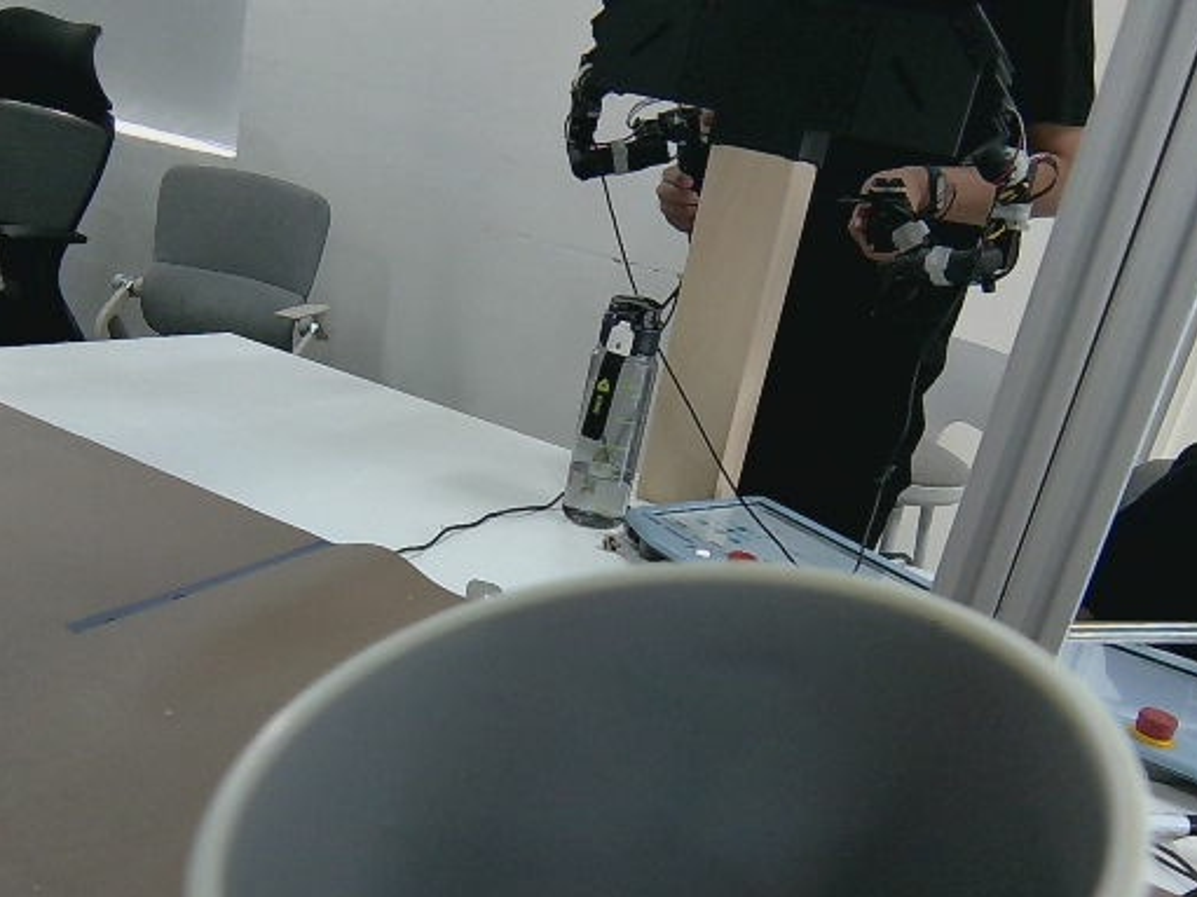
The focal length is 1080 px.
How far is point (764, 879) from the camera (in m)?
0.150
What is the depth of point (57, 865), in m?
0.386
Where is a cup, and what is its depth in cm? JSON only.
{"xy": [678, 844], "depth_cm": 14.8}
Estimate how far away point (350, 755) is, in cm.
11.6
